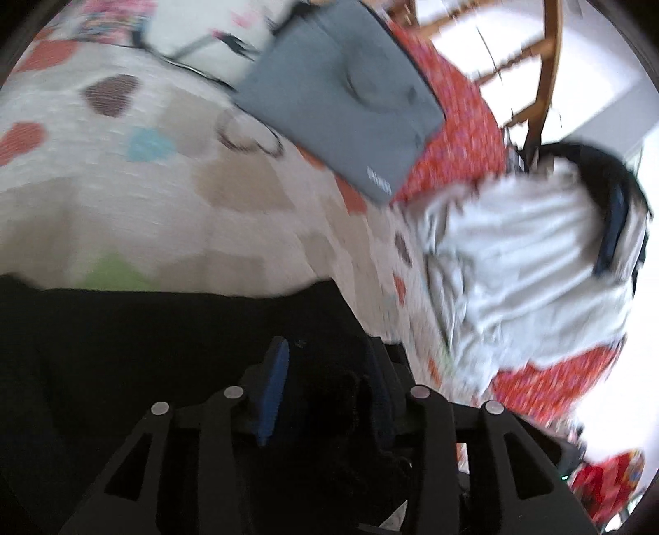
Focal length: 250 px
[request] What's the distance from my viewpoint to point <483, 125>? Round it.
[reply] 47 centimetres
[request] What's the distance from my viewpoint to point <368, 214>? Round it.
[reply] 46 centimetres
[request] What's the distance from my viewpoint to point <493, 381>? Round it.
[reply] 52 centimetres
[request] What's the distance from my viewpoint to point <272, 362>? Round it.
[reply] 10 centimetres
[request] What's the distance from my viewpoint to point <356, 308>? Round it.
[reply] 29 centimetres
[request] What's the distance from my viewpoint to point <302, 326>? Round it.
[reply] 19 centimetres
